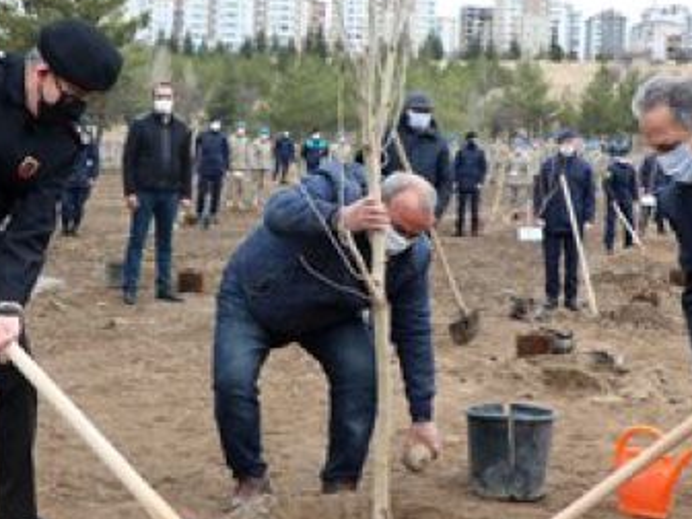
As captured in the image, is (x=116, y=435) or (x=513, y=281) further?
(x=513, y=281)

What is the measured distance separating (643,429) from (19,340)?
7.77 ft

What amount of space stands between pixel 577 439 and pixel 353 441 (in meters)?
2.20

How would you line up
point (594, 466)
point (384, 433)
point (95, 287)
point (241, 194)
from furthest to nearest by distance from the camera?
point (241, 194) → point (95, 287) → point (594, 466) → point (384, 433)

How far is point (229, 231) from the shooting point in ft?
75.3

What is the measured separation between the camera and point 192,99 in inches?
2201

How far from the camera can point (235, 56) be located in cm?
6792

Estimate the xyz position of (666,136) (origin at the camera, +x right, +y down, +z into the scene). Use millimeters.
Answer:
(960, -368, 3882)

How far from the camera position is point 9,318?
4334 mm

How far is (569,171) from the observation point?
1405 centimetres

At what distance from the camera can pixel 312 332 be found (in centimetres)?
540

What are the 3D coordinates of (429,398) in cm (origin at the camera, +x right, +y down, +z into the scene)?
(33, 55, 519)

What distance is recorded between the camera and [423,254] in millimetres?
5219

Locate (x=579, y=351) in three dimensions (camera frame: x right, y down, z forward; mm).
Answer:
(1804, 710, 10069)

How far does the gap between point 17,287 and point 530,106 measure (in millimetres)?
50379

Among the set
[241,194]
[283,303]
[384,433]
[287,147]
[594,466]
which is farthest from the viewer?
[287,147]

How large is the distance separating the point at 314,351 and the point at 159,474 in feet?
3.67

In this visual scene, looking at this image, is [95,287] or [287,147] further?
[287,147]

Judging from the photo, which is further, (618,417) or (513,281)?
(513,281)

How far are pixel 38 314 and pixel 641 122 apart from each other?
8272 mm

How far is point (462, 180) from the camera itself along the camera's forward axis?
2398 cm

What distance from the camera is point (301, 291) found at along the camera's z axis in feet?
17.1

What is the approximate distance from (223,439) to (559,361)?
451 centimetres
